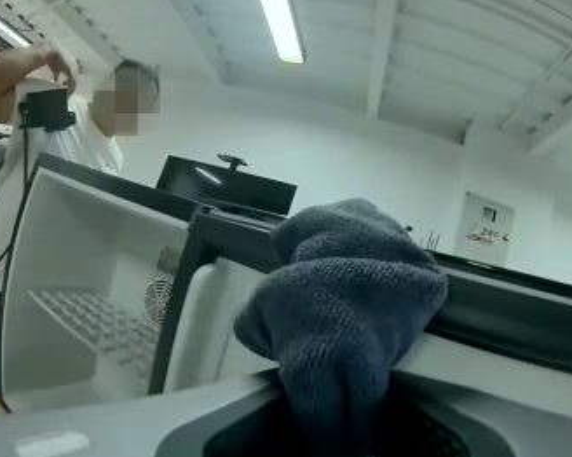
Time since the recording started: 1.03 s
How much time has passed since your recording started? 1.03 seconds have passed since the recording started.
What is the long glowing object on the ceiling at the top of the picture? Light
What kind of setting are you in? I am indoors, in a room with white walls and a pale beamed ceiling.
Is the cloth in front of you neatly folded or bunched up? Bunched up
Using depth, how far is the paper notice near 485,220 from the dark blue cloth near 342,297? Somewhere around 2.3 m.
